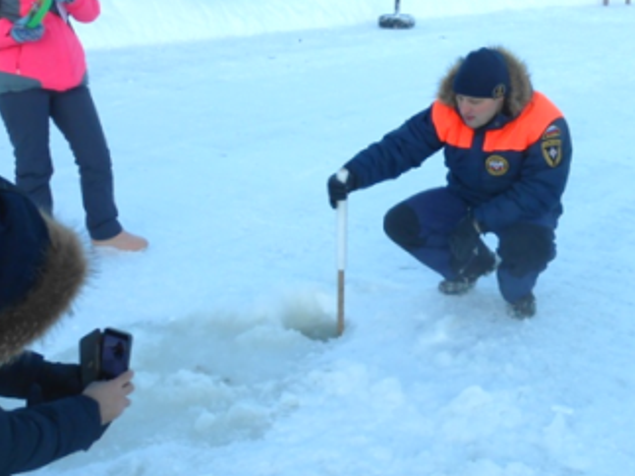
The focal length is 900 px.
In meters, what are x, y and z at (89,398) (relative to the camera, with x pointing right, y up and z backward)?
(-0.51, -0.36, -2.09)

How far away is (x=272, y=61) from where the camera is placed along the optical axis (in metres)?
9.50

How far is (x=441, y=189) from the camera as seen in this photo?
152 inches

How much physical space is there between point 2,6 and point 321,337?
80.5 inches

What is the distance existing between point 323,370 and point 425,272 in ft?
3.55

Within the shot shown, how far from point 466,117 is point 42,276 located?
2.07m

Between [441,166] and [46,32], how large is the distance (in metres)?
2.80

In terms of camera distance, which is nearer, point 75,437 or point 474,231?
point 75,437

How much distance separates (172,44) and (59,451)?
30.4ft

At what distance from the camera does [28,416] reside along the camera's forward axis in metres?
1.96

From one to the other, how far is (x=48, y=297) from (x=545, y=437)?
167cm

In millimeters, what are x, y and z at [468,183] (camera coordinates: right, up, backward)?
(633, 226, -3726)

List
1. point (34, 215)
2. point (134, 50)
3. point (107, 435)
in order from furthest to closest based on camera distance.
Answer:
1. point (134, 50)
2. point (107, 435)
3. point (34, 215)

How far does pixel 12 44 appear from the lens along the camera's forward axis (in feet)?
13.5

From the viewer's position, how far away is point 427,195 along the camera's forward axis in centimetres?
384

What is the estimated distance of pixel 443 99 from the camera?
11.8ft

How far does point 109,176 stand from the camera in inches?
177

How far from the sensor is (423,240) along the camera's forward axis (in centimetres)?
376

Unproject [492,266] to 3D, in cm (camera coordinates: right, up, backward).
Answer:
(76, -12, -389)

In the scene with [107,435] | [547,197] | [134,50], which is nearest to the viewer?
[107,435]

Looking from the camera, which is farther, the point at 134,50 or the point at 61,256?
the point at 134,50

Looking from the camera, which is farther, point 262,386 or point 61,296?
point 262,386

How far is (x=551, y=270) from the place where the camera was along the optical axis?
4221 mm
